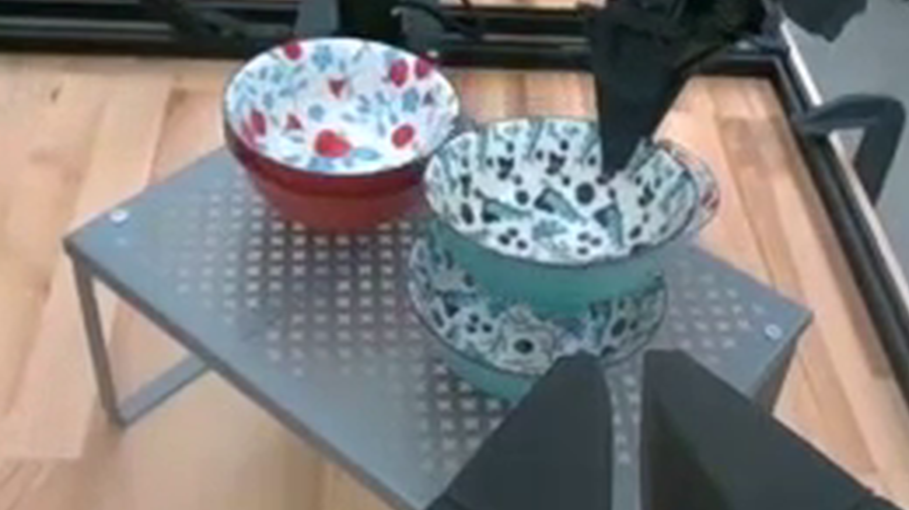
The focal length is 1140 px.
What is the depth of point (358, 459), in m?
0.50
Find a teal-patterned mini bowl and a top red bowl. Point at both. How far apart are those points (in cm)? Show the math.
Teal-patterned mini bowl: at (505, 340), depth: about 47.9 cm
Top red bowl: at (340, 110), depth: about 59.0 cm
Difference in the image plane: about 13.8 cm
Depth difference = 59.0 - 47.9 = 11.1 cm
Straight-line distance = sqrt(difference in the image plane^2 + depth difference^2) = sqrt(13.8^2 + 11.1^2) = 17.7 cm
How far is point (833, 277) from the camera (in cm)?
83.9
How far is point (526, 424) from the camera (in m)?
0.08
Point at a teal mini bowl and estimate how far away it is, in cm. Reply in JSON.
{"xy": [557, 232], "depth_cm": 51.5}
